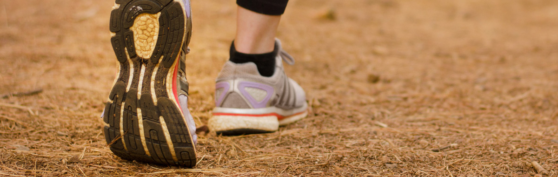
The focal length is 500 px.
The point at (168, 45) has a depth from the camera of 0.56 meters.
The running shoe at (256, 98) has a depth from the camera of 0.72 meters.
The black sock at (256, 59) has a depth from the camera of 0.72 meters.
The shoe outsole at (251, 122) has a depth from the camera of 0.71 meters.
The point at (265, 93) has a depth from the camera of 0.72 meters.
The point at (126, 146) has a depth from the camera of 0.57 meters.
